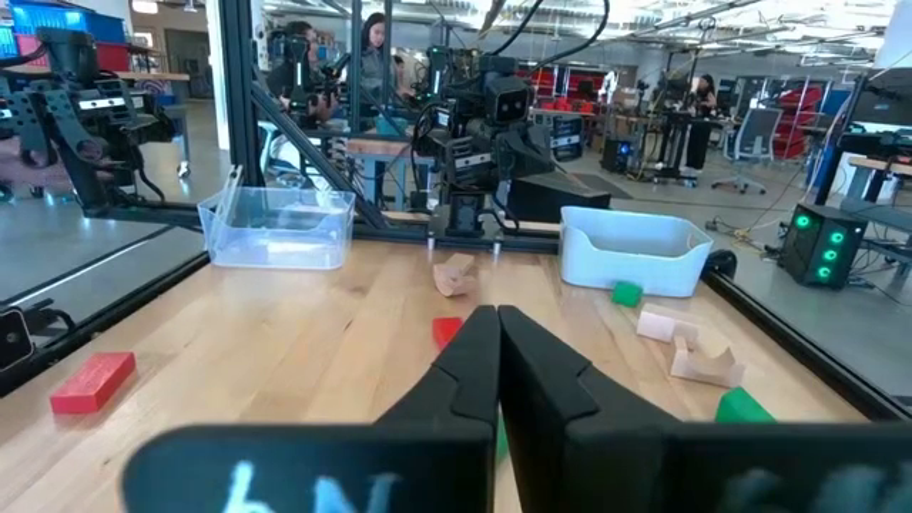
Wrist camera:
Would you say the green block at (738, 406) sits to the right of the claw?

Yes.

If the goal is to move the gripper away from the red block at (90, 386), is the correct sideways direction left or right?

Right.

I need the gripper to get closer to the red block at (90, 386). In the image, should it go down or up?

Down.

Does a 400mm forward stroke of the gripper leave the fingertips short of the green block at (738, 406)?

No.

